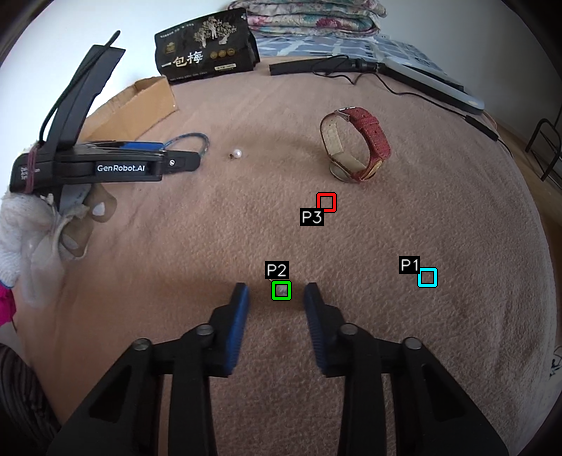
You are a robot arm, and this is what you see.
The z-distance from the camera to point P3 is 15.1 cm.
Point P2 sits 12.0 cm from the camera.
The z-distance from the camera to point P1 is 11.3 cm.
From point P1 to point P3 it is 8.9 cm.
